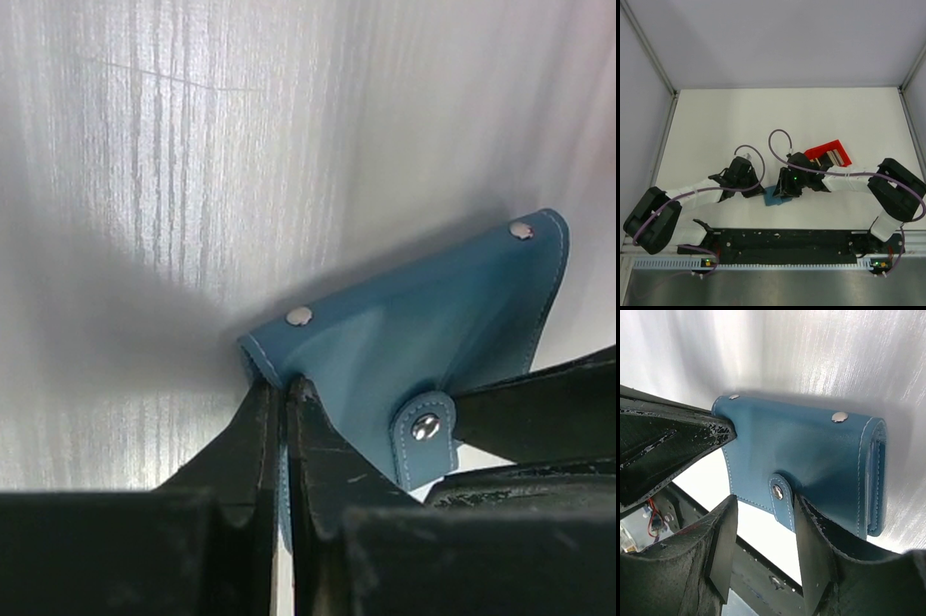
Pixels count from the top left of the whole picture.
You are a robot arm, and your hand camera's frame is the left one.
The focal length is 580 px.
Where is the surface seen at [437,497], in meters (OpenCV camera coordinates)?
(0.034, 0.050, 0.153)

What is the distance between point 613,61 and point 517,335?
0.09 metres

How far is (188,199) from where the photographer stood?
11.6cm

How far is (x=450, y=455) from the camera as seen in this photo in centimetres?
18.8

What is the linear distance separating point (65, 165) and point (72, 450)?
2.49 inches

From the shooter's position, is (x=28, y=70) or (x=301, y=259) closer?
(x=28, y=70)

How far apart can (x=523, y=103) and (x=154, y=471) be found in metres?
0.14

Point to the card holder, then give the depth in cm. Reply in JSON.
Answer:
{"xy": [422, 326], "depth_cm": 15.8}

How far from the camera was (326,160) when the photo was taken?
0.433 ft

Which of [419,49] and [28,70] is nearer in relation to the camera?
[28,70]

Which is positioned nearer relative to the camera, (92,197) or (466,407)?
(92,197)

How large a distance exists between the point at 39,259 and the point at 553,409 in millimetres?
145

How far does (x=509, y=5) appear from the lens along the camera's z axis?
144 millimetres

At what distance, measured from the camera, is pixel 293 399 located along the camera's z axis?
0.413 ft

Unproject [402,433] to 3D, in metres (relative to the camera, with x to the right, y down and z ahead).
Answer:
(0.027, 0.037, 0.170)

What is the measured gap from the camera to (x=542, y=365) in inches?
9.45

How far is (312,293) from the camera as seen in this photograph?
148 millimetres

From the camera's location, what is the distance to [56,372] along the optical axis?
0.379ft
